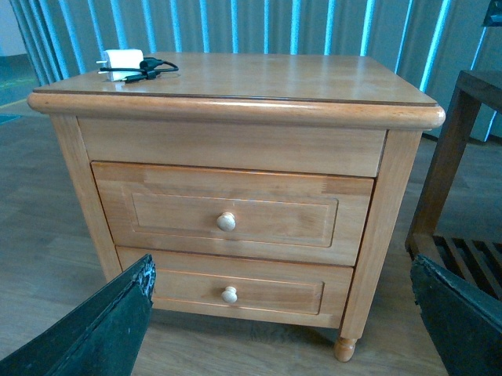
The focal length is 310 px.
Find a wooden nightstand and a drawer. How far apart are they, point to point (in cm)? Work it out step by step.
Wooden nightstand: pixel (252, 170), depth ≈ 39.2 cm
Drawer: pixel (288, 217), depth ≈ 42.1 cm
Offset across the image ≈ 7.8 cm
Depth offset = 42.1 - 39.2 = 2.9 cm
Total distance = √(offset across the image² + depth offset²) = √(7.8² + 2.9²) = 8.3 cm
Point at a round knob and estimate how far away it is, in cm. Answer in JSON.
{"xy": [225, 222], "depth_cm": 41.9}
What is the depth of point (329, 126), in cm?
34.1
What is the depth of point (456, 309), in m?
0.080
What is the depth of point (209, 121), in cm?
35.6
